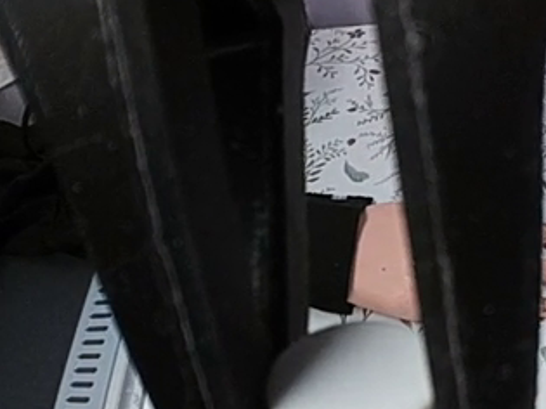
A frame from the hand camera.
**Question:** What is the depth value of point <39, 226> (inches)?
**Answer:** 17.9 inches.

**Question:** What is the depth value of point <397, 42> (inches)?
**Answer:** 1.4 inches.

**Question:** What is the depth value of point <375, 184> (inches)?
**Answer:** 17.4 inches.

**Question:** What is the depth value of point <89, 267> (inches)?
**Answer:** 17.6 inches.

